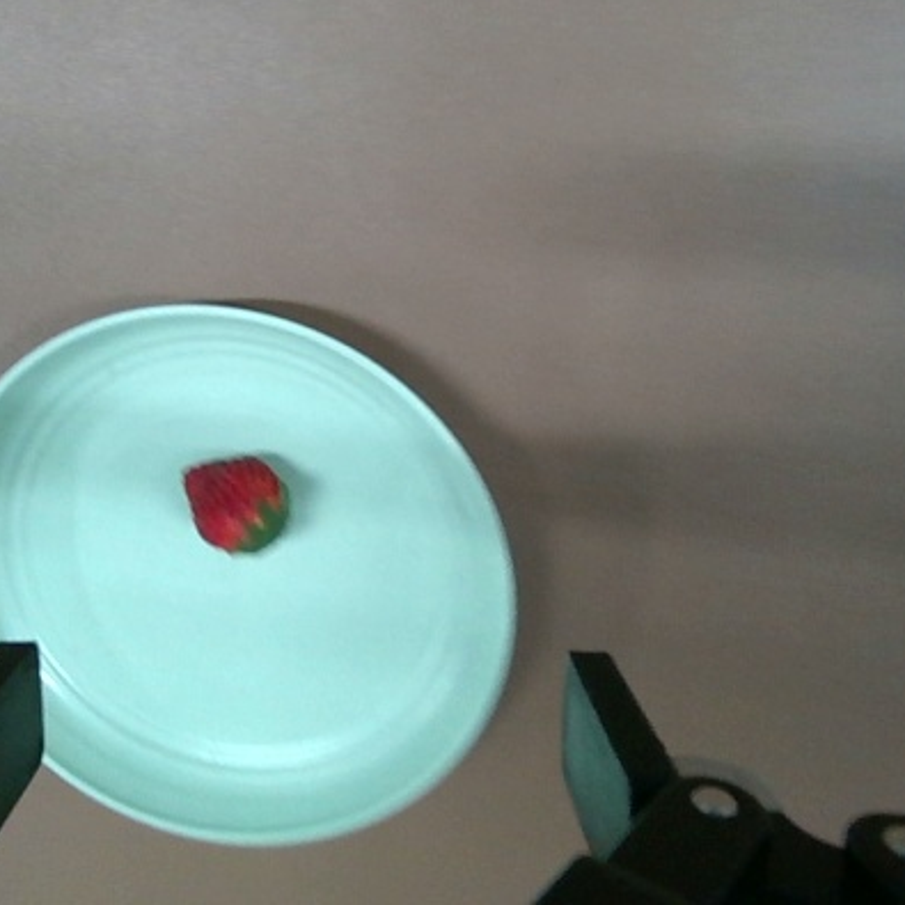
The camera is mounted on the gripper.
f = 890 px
how far is the hand from the plate located at 379,677 at the finger tips
Answer:
165 mm.
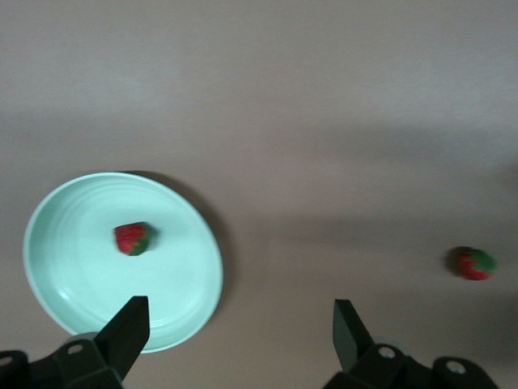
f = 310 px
how far is the hand from the pale mint plate located at 65,284 at the finger tips
Answer:
269 mm.
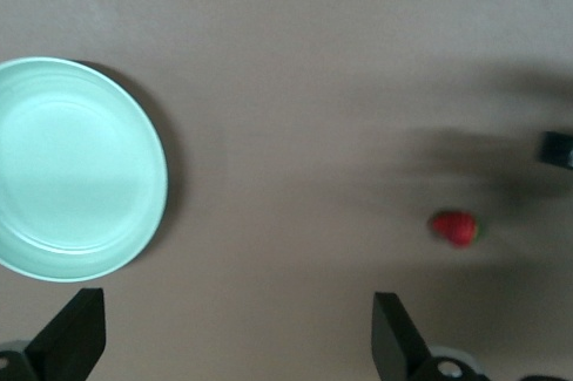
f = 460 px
how far is the hand from the plate located at 52,168 at the finger tips
Answer:
309 mm.
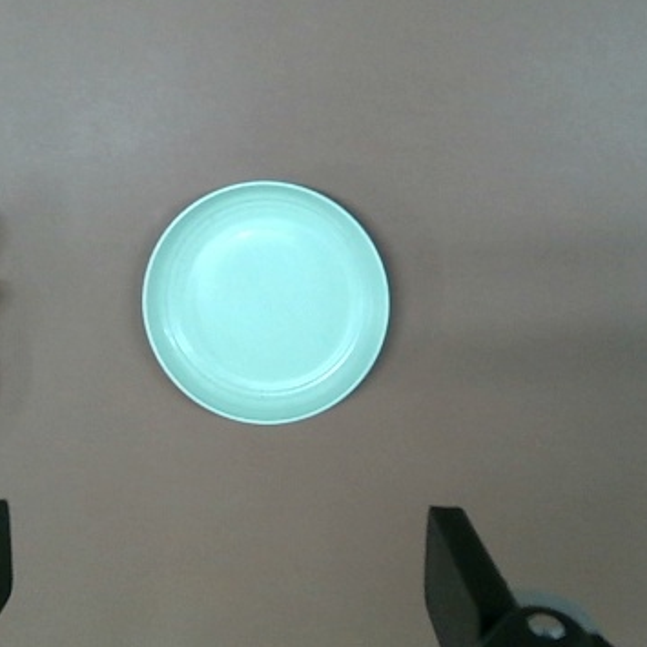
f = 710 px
how far is the hand from the empty plate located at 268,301 at the finger tips
Answer:
430 mm.
